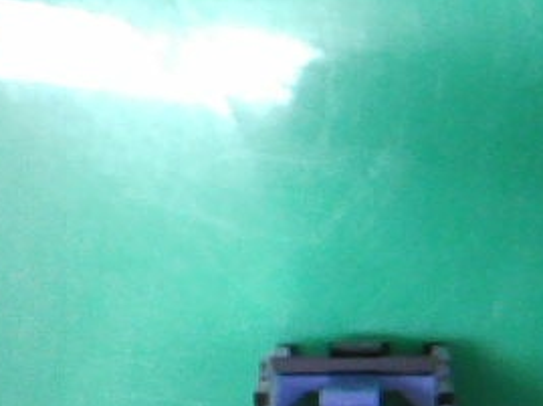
Query: What's the depth of the spot at pixel (239, 33) in this frame?
Result: The camera is 0.170 meters from the spot at pixel (239, 33).
Query: Distance from the spot at pixel (305, 217) to the spot at pixel (124, 352)?
Result: Roughly 0.040 meters.
Query: Along the viewing direction, how far away is the spot at pixel (402, 91)?
Result: 0.169 meters, roughly.
Query: Distance, the spot at pixel (467, 13) to the spot at pixel (239, 33)?
Result: approx 0.039 meters
Query: Taking 0.4 meters as the threshold, is the spot at pixel (124, 352) beyond it from the camera?
Result: No.
Query: I want to know how far the spot at pixel (467, 13) is from the camera.
Result: Roughly 0.166 meters from the viewpoint.
